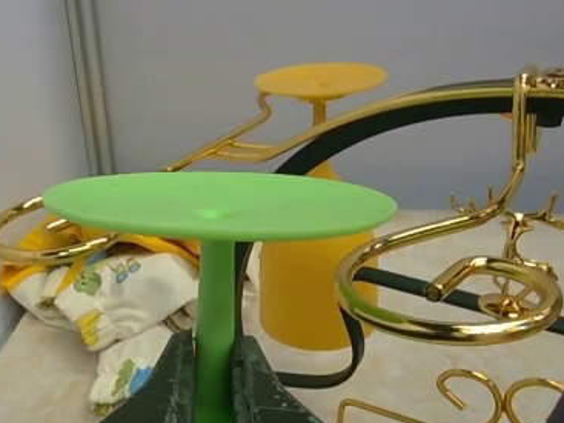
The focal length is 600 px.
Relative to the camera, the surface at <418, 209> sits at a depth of 84 cm.
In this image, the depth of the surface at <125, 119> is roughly 80 cm.
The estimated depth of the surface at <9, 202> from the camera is 59 cm.
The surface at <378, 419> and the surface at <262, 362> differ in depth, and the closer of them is the surface at <262, 362>.
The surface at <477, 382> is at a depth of 50 cm.
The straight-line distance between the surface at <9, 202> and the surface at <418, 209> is 52 cm.
